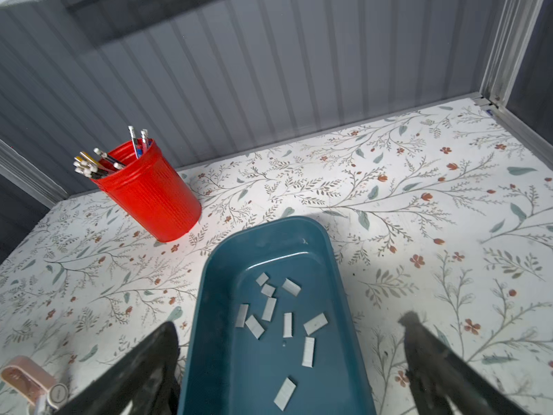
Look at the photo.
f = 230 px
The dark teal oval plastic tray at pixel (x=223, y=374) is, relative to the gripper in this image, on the left.
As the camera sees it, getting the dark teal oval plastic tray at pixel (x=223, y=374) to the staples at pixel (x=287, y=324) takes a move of 71 mm right, 41 mm up and 23 mm forward.
